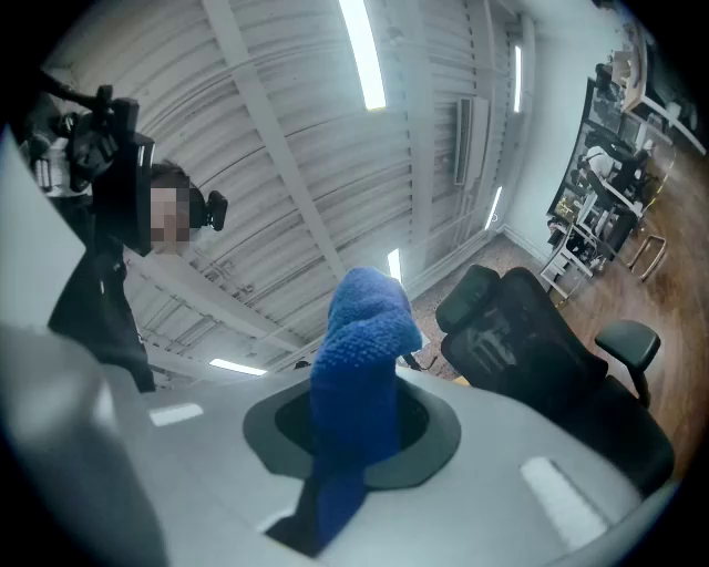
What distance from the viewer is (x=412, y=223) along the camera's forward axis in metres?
2.747

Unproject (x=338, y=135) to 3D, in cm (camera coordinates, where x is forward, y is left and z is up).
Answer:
(137.3, 18.3, 147.7)

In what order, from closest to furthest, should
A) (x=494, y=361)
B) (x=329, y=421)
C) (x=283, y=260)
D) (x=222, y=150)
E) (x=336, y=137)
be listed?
(x=329, y=421) < (x=494, y=361) < (x=222, y=150) < (x=336, y=137) < (x=283, y=260)

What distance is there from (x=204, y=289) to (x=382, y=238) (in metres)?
2.556

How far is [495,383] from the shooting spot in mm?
466

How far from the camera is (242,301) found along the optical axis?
6.936 feet

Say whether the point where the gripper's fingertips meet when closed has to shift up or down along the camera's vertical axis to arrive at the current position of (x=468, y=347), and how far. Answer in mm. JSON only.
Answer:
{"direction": "down", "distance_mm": 225}

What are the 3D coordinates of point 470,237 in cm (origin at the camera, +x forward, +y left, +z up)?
(339.2, -263.0, 102.8)

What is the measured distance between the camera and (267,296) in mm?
2296

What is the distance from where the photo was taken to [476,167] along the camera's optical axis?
202.2 cm

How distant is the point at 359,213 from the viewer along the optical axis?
7.045 ft

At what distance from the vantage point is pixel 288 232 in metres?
1.850

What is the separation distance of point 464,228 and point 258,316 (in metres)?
4.249

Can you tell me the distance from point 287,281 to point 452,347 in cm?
220.3

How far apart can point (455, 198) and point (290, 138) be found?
2.915 meters

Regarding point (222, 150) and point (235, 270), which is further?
point (235, 270)

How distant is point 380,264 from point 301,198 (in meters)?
1.940

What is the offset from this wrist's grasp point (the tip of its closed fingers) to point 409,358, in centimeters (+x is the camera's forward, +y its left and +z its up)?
(78.4, -30.9, -38.5)

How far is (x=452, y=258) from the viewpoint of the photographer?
345.7cm

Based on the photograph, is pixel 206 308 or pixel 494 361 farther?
pixel 206 308

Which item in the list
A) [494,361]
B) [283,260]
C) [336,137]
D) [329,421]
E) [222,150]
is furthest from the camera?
[283,260]

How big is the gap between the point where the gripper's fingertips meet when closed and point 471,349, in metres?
0.727

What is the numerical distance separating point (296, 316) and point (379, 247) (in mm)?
1896

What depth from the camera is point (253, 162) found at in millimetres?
1189

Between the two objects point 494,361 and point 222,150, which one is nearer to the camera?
point 494,361

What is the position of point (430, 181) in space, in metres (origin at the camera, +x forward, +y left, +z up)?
(2.026, -1.028, 1.407)

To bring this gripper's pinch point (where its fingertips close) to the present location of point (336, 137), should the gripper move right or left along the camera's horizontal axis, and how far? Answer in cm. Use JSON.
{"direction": "left", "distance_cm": 19.8}
